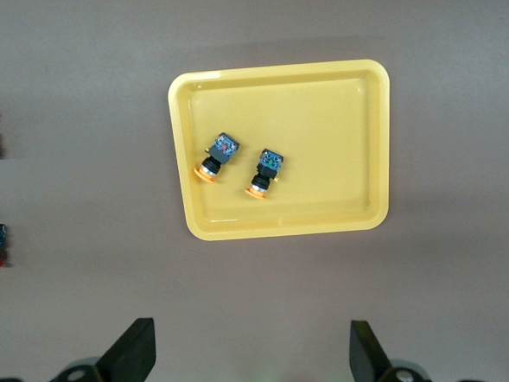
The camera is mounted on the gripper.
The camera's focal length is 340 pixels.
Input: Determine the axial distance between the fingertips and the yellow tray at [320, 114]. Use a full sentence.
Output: Along the gripper's pointing direction, the yellow tray lies ahead of the fingertips by 38.8 centimetres.
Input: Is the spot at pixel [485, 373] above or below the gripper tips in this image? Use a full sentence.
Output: The spot at pixel [485, 373] appears below the gripper tips in the image.
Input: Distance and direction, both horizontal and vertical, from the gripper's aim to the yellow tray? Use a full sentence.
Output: The alignment correction needed for the yellow tray in the tool frame is 8.0 centimetres to the right and 16.3 centimetres up.
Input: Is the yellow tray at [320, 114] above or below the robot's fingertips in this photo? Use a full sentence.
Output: In the photo, the yellow tray at [320, 114] is above the robot's fingertips.
